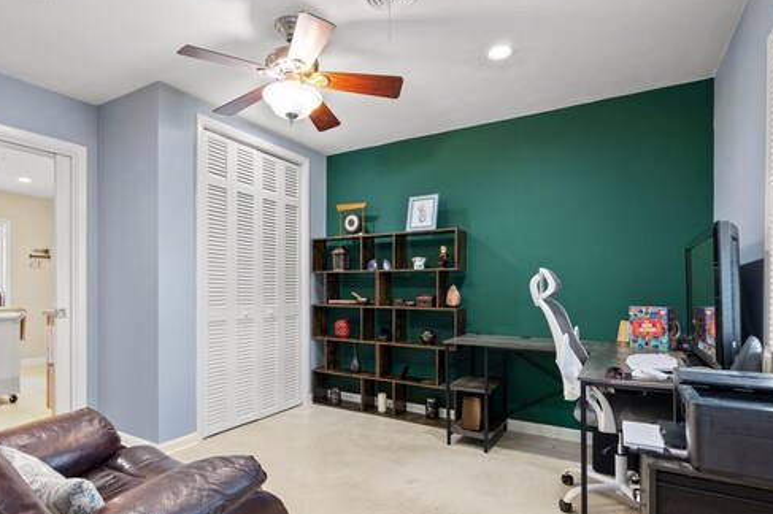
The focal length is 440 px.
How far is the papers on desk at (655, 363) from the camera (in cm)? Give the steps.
Edges: (626, 360), (678, 363)
Real span ≈ 25.9 cm
Span in the image = √((678 - 626)² + (363 - 360)²) = 52 px
Distance from the camera = focal length × real span / span in the image = 440 × 25.9 / 52 = 219.2 cm
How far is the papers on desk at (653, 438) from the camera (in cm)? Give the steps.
Edges: (620, 434), (686, 443)
Real span ≈ 18.9 cm
Span in the image = √((686 - 620)² + (443 - 434)²) = 67 px
Distance from the camera = focal length × real span / span in the image = 440 × 18.9 / 67 = 124.1 cm
